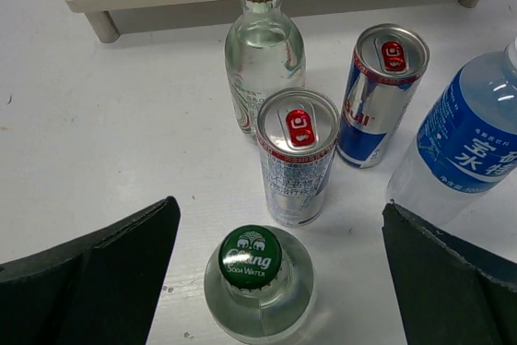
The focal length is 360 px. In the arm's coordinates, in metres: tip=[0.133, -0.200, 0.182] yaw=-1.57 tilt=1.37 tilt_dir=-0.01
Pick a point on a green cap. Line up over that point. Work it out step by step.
Green cap: at (251, 253)
Where the gripper would land: (277, 243)
Error right in the picture ≈ -0.011 m
Error up in the picture ≈ -0.016 m
Picture right, in the arm's axes = (cos(yaw), sin(yaw)) = (cos(-1.57), sin(-1.57)) = (0.001, -1.000)
Picture up, in the arm's axes = (-sin(yaw), cos(yaw)) = (1.000, 0.001)
Move = error right × picture right + error up × picture up = -0.011 × (0.001, -1.000) + (-0.016) × (1.000, 0.001) = (-0.016, 0.011) m
Target = tip + move = (0.133, -0.200) + (-0.016, 0.011) = (0.117, -0.189) m
Length of the move = √((-0.016)² + 0.011²) = 0.019 m
Lined up already (within 0.02 m)? 0.019 < 0.02, so yes
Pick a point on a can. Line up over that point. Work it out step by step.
Can: at (390, 54)
Where the gripper would land: (277, 243)
Error right in the picture ≈ 0.073 m
Error up in the picture ≈ 0.132 m
Picture right, in the arm's axes = (cos(yaw), sin(yaw)) = (cos(-1.57), sin(-1.57)) = (0.001, -1.000)
Picture up, in the arm's axes = (-sin(yaw), cos(yaw)) = (1.000, 0.001)
Move = error right × picture right + error up × picture up = 0.073 × (0.001, -1.000) + 0.132 × (1.000, 0.001) = (0.132, -0.073) m
Target = tip + move = (0.133, -0.200) + (0.132, -0.073) = (0.265, -0.273) m
Length of the move = √(0.132² + (-0.073)²) = 0.151 m
Lined up already (within 0.02 m)? 0.151 ≥ 0.02, so no
